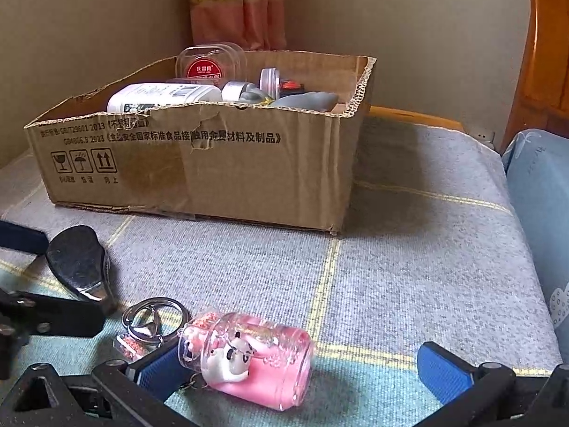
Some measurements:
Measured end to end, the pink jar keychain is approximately 1.9 inches.
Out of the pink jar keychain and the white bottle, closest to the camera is the pink jar keychain.
